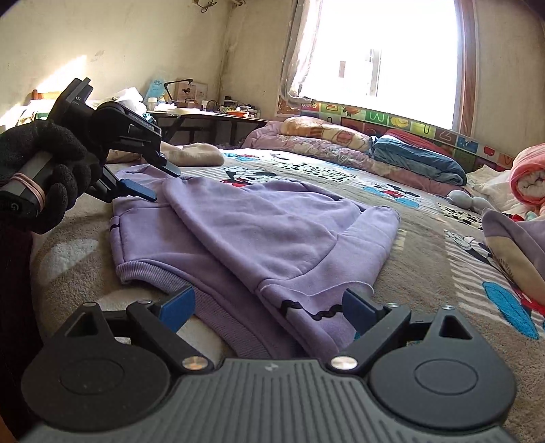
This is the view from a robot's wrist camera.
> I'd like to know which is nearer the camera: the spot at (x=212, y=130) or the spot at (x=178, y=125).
spot at (x=178, y=125)
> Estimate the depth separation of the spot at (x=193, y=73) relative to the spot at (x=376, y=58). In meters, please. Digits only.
0.44
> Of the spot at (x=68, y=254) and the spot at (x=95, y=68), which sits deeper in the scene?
spot at (x=95, y=68)
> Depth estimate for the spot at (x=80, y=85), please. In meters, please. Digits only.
0.19
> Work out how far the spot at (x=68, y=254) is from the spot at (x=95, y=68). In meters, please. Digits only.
1.88
